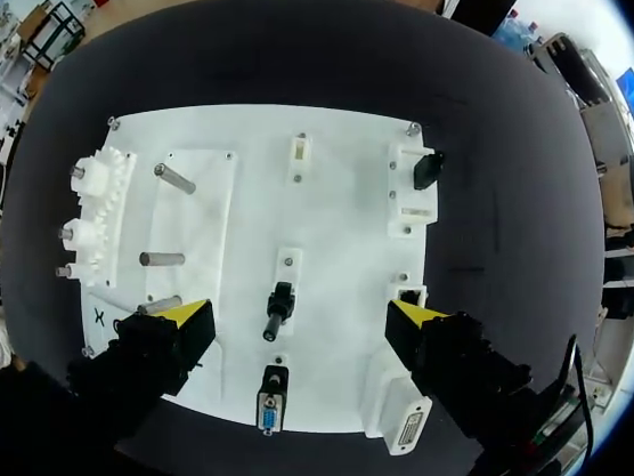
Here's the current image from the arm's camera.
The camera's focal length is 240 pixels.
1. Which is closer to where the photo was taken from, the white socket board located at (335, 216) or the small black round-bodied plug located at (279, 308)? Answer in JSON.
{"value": "small black round-bodied plug"}
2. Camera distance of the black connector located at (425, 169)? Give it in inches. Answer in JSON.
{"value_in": 5}
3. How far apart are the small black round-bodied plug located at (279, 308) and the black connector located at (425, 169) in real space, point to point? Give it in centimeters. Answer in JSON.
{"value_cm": 11}
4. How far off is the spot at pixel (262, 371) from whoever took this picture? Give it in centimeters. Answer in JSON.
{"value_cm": 15}
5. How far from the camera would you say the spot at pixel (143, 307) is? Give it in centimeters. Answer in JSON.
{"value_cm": 10}
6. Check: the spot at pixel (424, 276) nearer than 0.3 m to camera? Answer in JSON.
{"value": true}
